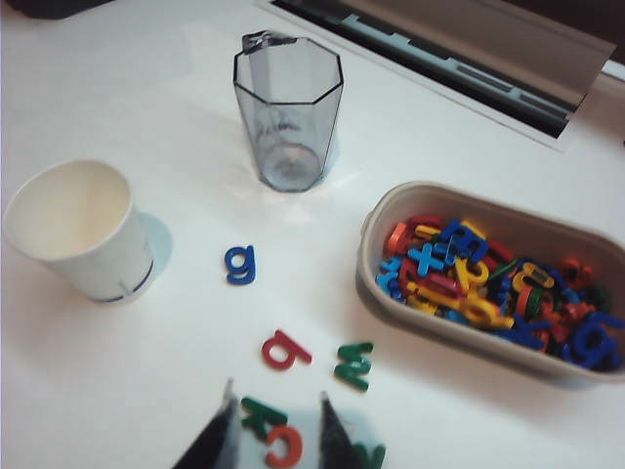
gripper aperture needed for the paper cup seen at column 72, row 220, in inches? 2.6 in.
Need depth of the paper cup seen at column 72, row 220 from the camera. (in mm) 305 mm.
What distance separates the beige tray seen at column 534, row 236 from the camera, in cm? 32.7 cm.
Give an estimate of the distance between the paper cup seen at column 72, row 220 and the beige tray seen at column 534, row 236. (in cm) 32.7 cm.
